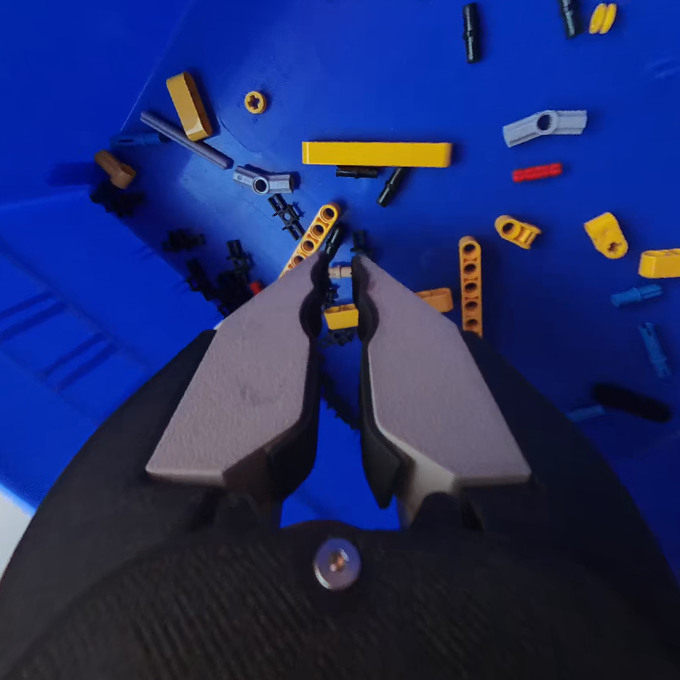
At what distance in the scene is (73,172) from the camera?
0.501ft

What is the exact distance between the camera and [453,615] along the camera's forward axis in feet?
0.164

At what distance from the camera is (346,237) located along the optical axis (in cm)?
15.9

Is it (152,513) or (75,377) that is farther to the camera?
(75,377)

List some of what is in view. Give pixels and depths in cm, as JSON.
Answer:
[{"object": "blue bin", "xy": [30, 31], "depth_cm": 9.7}, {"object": "long yellow beam", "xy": [375, 153], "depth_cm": 13.3}, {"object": "small tan pin", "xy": [340, 272], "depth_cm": 16.1}]

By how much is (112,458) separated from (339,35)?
14.2cm

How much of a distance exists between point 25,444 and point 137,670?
0.323 ft

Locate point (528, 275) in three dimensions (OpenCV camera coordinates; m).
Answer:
(0.076, -0.028, 0.152)

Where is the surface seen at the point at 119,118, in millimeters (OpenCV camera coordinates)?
(-89, -92, 147)

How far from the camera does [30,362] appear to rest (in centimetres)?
12.7

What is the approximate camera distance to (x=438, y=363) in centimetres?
8.7

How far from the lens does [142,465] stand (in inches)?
2.71

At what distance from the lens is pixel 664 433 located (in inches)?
6.94

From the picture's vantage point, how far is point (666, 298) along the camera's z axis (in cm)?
14.6

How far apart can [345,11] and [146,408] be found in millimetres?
137

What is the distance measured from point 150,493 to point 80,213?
15.1 centimetres

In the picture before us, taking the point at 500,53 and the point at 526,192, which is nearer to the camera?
the point at 500,53

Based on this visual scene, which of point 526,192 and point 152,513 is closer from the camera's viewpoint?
point 152,513
